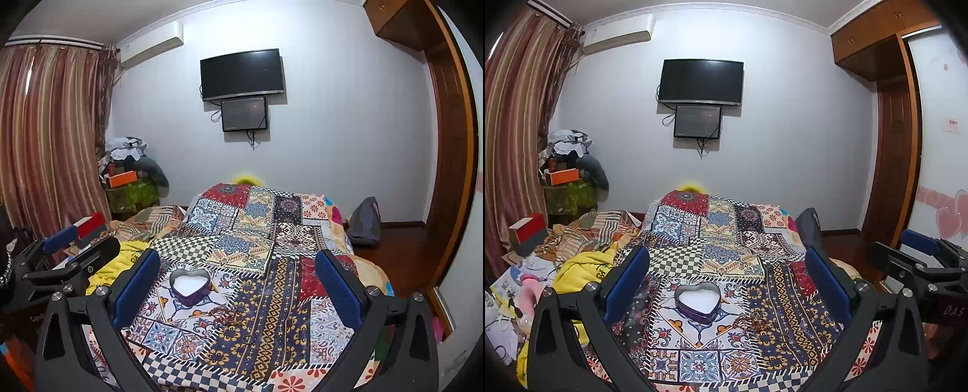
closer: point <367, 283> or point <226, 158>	point <367, 283>
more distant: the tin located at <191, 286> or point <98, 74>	point <98, 74>
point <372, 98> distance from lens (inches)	44.1
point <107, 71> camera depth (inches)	57.8
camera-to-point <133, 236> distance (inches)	36.7
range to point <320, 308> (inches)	10.9
